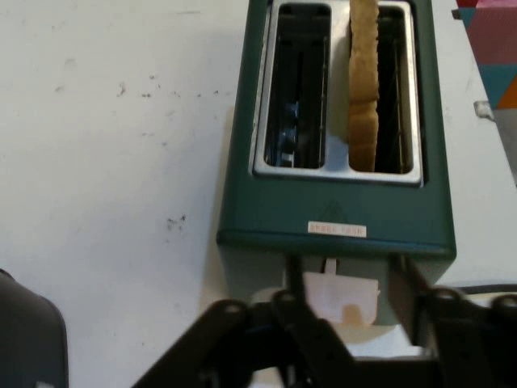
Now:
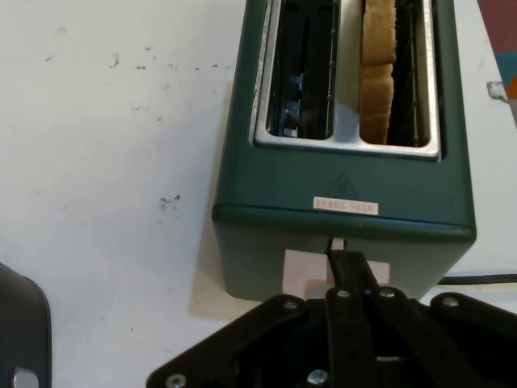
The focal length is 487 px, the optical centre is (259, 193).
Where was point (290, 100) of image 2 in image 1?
[287, 127]
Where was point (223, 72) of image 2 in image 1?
[224, 98]
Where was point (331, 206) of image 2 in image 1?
[324, 230]
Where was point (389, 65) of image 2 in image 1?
[374, 102]
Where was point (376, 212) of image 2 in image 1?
[364, 235]
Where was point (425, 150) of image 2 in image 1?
[408, 177]
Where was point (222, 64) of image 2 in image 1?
[223, 90]
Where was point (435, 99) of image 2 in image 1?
[416, 130]
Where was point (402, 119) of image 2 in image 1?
[389, 146]
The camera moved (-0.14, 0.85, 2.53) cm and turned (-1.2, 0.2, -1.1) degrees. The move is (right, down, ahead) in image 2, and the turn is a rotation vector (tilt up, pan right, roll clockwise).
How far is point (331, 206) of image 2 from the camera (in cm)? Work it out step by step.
Match in image 1: (324, 230)
Lens distortion: small
Without the rotation = (324, 230) rotated by (1.2, -0.2, 1.1) degrees = (322, 221)
Shift in y = 221 - 206 = 15 px
Pixels from centre = 221 - 193 = 28 px
Depth = (focal length * move down - pixels from centre * move ahead) / shift = (487 * 0.85 - 28 * 2.53) / 15 = (413.95 - 70.84) / 15 = 343.11 / 15 = 22.9 cm
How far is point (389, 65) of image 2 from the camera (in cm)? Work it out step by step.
Match in image 1: (374, 102)
Lens distortion: small
Without the rotation = (374, 102) rotated by (1.2, -0.2, 1.1) degrees = (375, 94)
Shift in y = 94 - 65 = 29 px
Pixels from centre = 94 - 193 = -99 px
Depth = (focal length * move down - pixels from centre * move ahead) / shift = (487 * 0.85 - (-99) * 2.53) / 29 = (413.95 - (-250.47)) / 29 = 664.42 / 29 = 22.9 cm
